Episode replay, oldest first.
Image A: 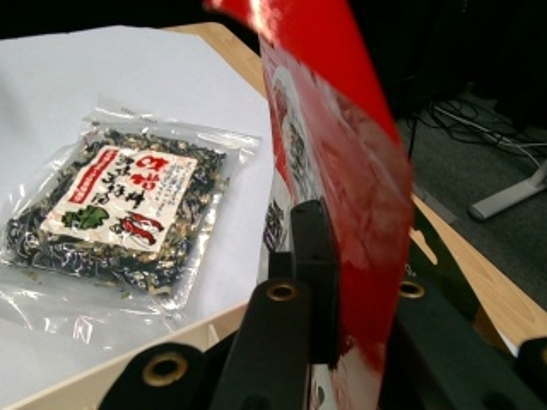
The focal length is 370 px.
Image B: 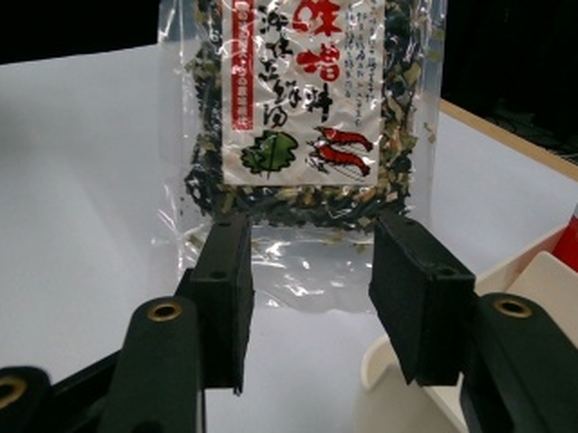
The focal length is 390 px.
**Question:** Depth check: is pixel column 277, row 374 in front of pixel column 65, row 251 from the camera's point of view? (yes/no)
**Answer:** Yes.

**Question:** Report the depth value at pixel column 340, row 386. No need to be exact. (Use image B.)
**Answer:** 216 millimetres.

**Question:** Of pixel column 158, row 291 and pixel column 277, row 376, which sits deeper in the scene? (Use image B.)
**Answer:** Pixel column 158, row 291.

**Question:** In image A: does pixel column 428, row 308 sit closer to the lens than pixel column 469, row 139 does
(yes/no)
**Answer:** Yes.

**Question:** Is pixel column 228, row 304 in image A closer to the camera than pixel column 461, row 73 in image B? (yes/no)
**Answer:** Yes.

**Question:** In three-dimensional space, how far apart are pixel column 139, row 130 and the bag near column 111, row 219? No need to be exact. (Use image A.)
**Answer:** 132 millimetres.

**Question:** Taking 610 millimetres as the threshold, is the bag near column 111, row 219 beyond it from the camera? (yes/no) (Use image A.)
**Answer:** No.

